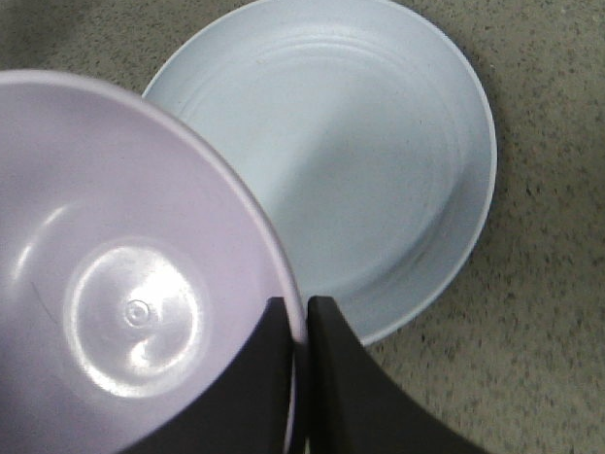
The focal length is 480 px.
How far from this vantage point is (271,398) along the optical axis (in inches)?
2.92

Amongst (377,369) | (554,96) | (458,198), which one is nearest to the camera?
(377,369)

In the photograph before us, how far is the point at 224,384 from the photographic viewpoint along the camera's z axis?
78mm

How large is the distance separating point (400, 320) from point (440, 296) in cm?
3.3

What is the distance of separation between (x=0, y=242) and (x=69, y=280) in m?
0.023

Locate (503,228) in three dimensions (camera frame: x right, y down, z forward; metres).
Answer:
(0.106, 0.001, 0.253)

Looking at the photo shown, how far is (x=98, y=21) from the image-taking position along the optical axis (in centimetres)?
37.4

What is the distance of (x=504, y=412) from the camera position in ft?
0.752

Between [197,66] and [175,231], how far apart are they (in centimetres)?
20.4

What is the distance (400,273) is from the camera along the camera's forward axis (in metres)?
0.250

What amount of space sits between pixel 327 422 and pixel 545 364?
7.73 inches

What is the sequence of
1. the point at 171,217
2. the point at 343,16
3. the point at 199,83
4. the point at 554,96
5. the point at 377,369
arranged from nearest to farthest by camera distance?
the point at 377,369 < the point at 171,217 < the point at 554,96 < the point at 343,16 < the point at 199,83

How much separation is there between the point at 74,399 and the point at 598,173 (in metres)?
0.259

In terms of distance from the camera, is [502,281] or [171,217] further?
[502,281]

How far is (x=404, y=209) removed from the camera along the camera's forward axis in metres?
0.260

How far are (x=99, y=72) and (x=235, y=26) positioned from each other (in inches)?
4.62

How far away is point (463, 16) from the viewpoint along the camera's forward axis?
0.298 metres

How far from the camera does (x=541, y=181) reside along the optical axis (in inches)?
10.07

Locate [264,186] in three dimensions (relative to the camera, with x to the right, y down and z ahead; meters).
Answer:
(-0.023, -0.024, 0.286)

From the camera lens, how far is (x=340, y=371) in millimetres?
82

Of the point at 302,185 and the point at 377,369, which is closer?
the point at 377,369

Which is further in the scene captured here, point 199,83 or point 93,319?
point 199,83

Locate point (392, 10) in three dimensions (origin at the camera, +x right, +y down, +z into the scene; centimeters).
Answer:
(5.3, -12.7, 27.7)
